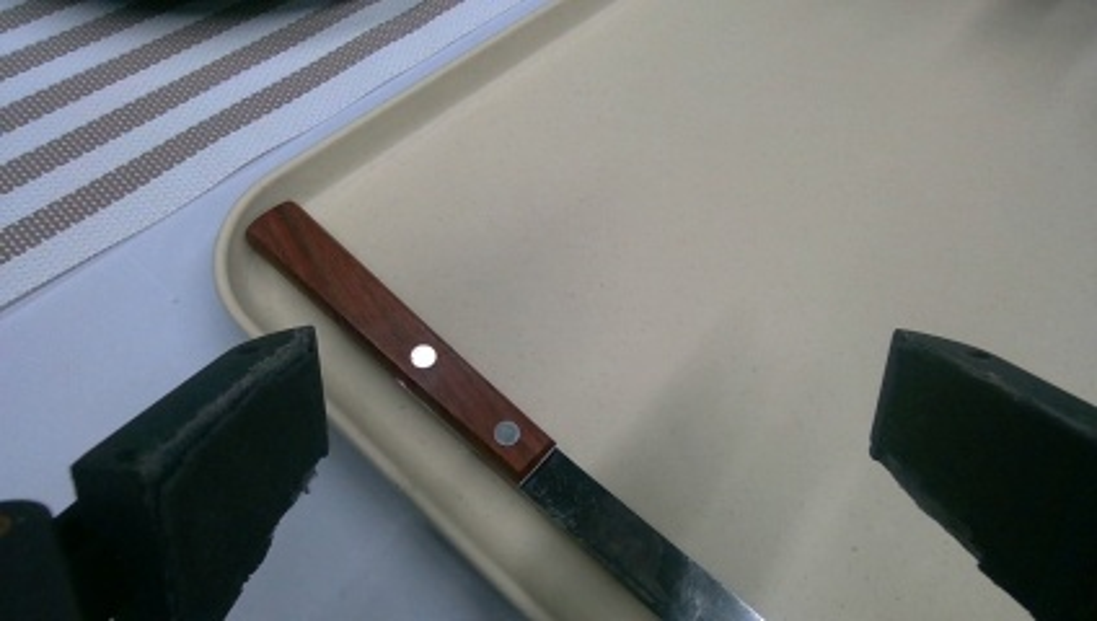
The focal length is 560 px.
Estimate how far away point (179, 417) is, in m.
0.063
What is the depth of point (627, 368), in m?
0.152
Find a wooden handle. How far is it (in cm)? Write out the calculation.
Position in the image: (291, 239)
Opposite edges: (381, 358), (418, 318)
Span in pixels = sqrt((418 - 381)^2 + (358 - 318)^2) = 54 px
Real span: about 1.3 cm
Distance from the camera = focal length * real span / span in pixels = 560 * 1.3 / 54 = 13.5 cm
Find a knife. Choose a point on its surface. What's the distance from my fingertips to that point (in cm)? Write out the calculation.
Where the fingertips would meet: at (596, 348), depth: about 11.4 cm
Knife: at (653, 567), depth: about 12.3 cm
Forward = object depth - fingertip depth = 12.3 - 11.4 = 0.9 cm
Right of the fingertips: about 1.4 cm
Down from the fingertips: about 4.9 cm
Total distance = sqrt(forward^2 + right^2 + down^2) = sqrt(0.9^2 + 1.4^2 + 4.9^2) = 5.2 cm
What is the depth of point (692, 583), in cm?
12.3
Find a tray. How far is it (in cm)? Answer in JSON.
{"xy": [694, 190], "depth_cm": 18.6}
